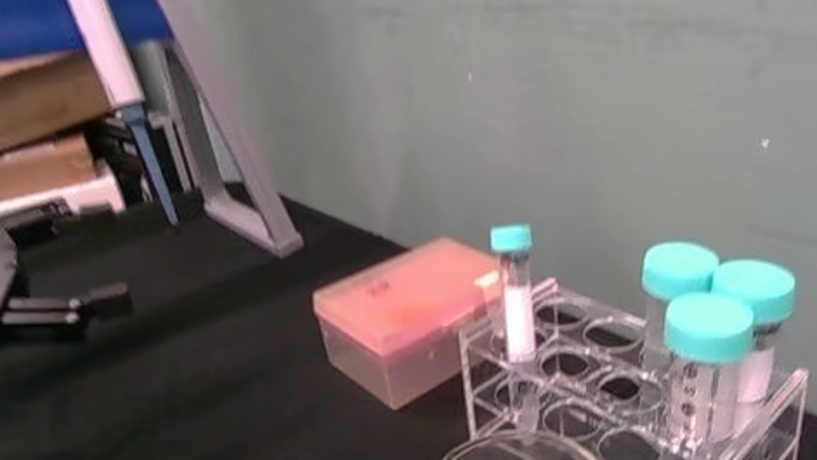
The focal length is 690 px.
The estimated width of the box at pixel [392, 316] is 0.112m.
